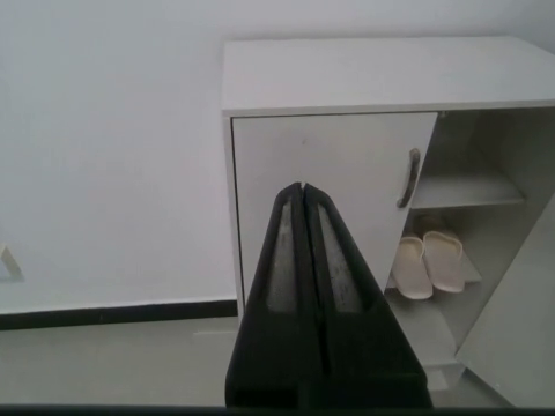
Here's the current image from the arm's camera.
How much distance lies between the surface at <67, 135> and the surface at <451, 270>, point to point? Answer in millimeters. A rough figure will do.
About 746 mm
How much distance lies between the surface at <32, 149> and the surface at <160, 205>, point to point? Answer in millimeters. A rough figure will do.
About 244 mm
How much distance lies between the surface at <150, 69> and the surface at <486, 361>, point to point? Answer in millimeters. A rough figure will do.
About 819 mm
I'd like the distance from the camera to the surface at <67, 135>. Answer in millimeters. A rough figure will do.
About 658 mm
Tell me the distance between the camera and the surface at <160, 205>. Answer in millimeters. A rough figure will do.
About 772 mm
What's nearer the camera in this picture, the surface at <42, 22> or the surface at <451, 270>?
The surface at <42, 22>
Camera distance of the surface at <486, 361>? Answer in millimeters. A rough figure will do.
About 741 mm
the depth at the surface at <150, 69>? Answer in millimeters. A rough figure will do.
About 605 mm
